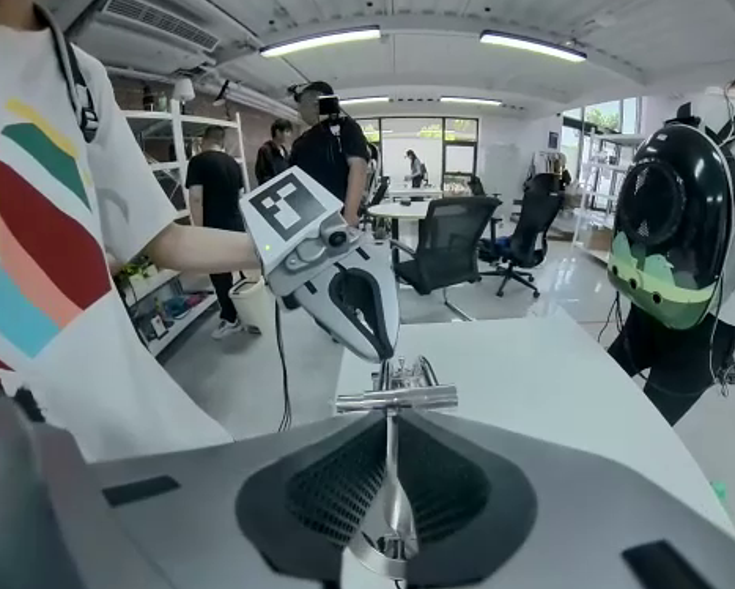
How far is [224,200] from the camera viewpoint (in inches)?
60.80

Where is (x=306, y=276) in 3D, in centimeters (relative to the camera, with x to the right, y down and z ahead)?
(-5.8, -1.7, 22.1)

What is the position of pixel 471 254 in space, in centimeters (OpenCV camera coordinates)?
(75.3, -29.3, 161.0)

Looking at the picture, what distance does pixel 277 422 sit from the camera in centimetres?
138.8

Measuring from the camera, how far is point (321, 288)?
22.0cm

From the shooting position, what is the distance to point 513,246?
193.3cm

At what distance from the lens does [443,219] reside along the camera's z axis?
1.36 metres

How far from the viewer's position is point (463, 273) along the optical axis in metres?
1.64

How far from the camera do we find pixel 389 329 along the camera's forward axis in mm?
213

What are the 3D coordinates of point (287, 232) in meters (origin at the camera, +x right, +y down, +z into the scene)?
(-0.071, -0.054, 0.201)

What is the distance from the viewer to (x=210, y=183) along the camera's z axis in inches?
56.82

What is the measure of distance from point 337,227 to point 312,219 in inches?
0.93

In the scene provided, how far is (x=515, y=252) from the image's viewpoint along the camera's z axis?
6.360 ft

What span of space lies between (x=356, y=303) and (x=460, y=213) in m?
1.33
